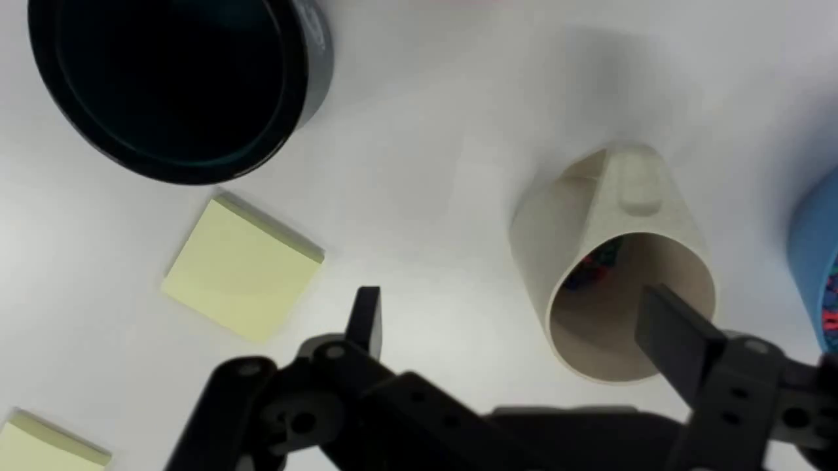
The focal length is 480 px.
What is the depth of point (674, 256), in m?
0.236
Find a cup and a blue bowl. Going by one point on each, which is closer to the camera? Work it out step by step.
Cup: pixel (612, 198), depth ≈ 20.4 cm
Blue bowl: pixel (813, 236), depth ≈ 27.9 cm
Comparison: 20.4 < 27.9
Closer to the camera: cup
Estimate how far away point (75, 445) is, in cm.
37.3
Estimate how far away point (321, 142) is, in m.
0.286
